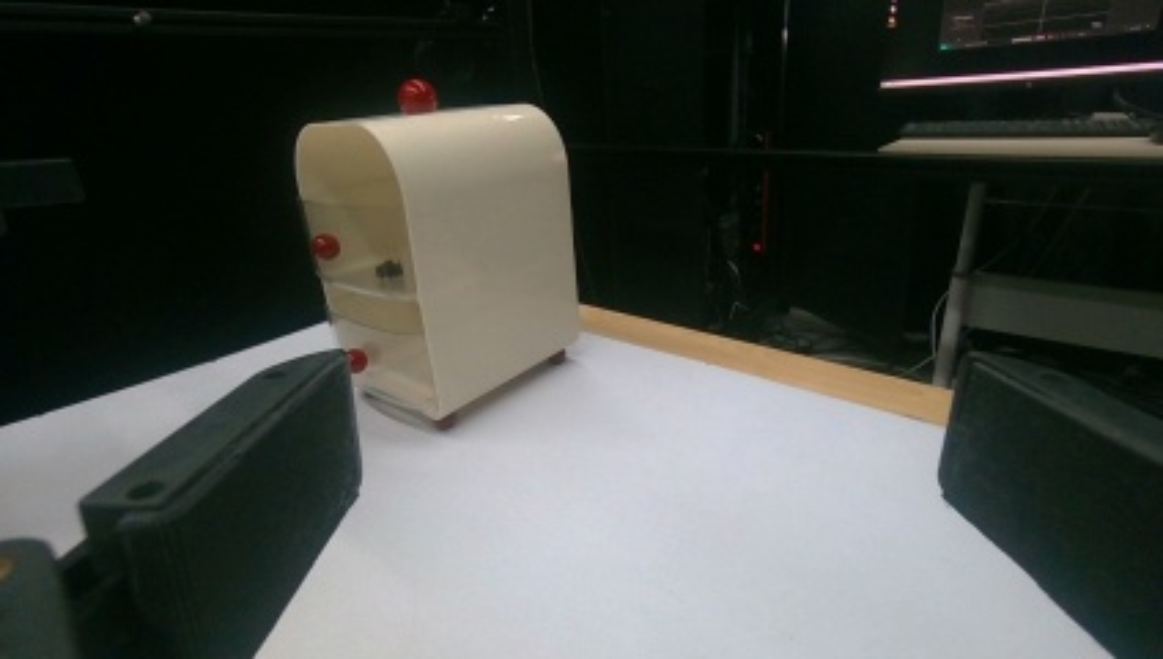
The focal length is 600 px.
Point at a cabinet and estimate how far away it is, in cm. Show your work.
Position in the image: (453, 248)
Opposite edges: (426, 114), (456, 409)
Apparent span = sqrt((456 - 426)^2 + (409 - 114)^2) = 297 px
Physical span ≈ 19.8 cm
Distance from the camera = focal length * physical span / apparent span = 600 * 19.8 / 297 = 40.0 cm
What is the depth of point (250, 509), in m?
0.065
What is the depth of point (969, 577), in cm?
27.5
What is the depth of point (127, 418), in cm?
47.0
